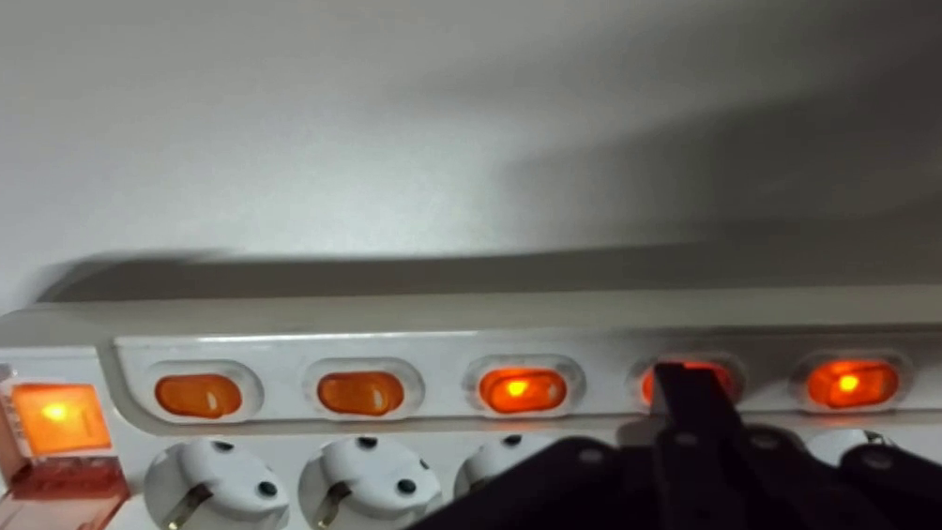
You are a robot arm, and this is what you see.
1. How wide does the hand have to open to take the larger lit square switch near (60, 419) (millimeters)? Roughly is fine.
23 millimetres.
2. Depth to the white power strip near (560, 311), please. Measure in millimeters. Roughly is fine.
183 millimetres.
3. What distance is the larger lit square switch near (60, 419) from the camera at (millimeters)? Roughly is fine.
183 millimetres.
